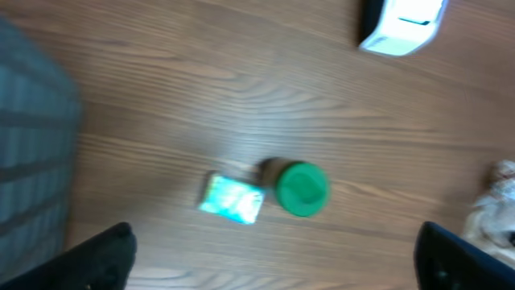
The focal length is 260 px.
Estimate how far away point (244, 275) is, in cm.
38.1
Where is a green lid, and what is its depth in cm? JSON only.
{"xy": [302, 181], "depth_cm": 30.8}
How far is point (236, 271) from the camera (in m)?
0.378
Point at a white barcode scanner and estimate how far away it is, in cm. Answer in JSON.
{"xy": [401, 21], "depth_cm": 36.0}
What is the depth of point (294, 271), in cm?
40.1
